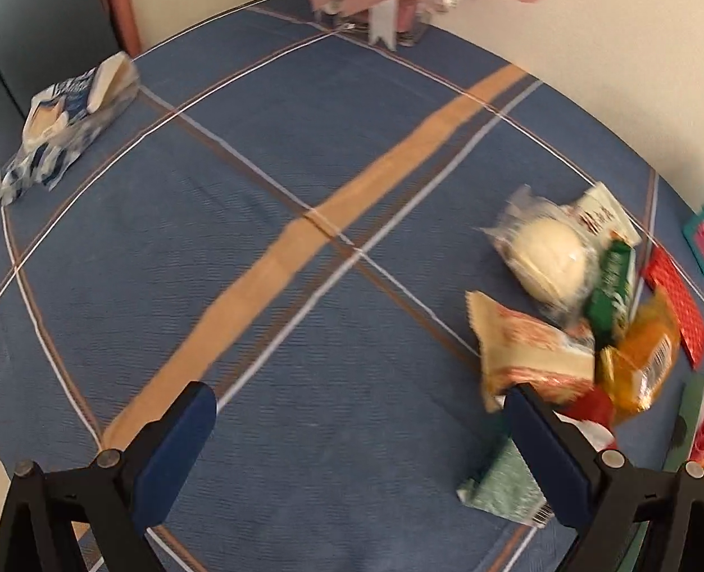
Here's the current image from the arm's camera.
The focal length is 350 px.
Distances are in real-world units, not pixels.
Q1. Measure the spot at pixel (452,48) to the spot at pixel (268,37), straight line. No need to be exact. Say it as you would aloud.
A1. Two hundred thirty-four millimetres

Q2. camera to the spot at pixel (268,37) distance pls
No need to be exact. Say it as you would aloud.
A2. Three hundred forty-four millimetres

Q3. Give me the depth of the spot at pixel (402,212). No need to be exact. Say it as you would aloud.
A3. Two hundred thirty-seven millimetres

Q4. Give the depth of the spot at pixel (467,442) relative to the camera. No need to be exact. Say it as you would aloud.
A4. One hundred seventy-six millimetres

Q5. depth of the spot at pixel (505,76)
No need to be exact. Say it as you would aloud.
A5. Three hundred thirty-nine millimetres

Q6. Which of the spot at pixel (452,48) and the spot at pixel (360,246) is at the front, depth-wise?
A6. The spot at pixel (360,246)

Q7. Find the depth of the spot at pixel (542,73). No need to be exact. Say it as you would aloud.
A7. Three hundred forty-two millimetres

